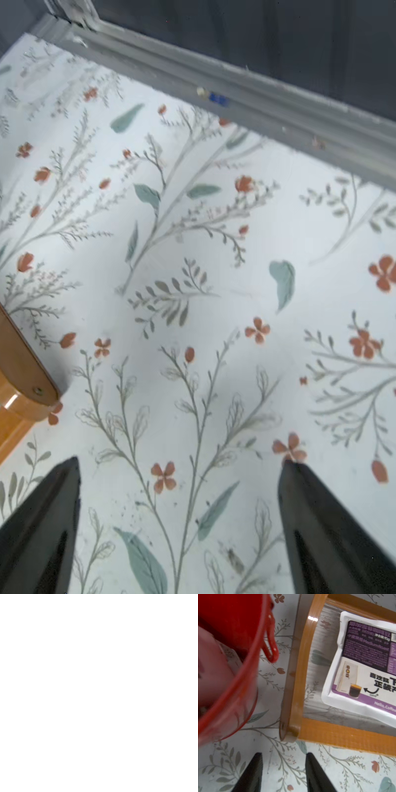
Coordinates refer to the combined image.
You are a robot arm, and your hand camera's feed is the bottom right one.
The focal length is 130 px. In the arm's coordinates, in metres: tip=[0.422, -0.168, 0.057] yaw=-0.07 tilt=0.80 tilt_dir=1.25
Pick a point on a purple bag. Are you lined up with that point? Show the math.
Purple bag: at (375, 669)
Where the gripper would land if it went straight down: (272, 750)
Offset right in the image ≈ 0.104 m
Offset up in the image ≈ 0.076 m
Image right, in the arm's axes = (cos(yaw), sin(yaw)) = (cos(-0.07), sin(-0.07)) = (0.998, -0.070)
Image up, in the arm's axes = (-sin(yaw), cos(yaw)) = (0.070, 0.998)
Move = offset right × image right + offset up × image up = 0.104 × (0.998, -0.070) + 0.076 × (0.070, 0.998) = (0.109, 0.069) m
Target = tip + move = (0.422, -0.168) + (0.109, 0.069) = (0.531, -0.099) m
Distance to move = √(0.109² + 0.069²) = 0.129 m
Lined up (within 0.02 m)? 0.129 ≥ 0.02, so no
